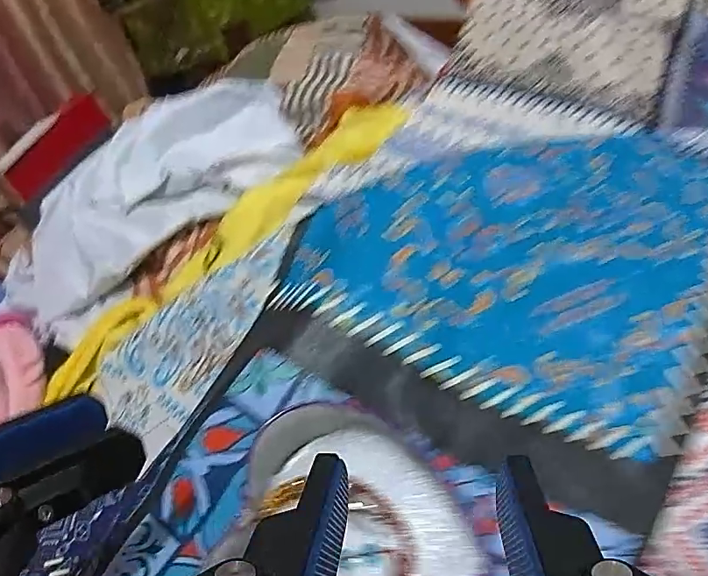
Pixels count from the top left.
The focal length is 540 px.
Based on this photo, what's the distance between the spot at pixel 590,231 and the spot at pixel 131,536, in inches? 10.9 in
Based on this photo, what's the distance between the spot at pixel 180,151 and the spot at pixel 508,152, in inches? 23.9 in
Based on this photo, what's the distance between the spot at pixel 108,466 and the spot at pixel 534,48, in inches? 19.9 in
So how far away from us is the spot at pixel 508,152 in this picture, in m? 0.318 m
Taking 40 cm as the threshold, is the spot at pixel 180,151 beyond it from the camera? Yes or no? yes
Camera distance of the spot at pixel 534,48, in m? 0.478 m
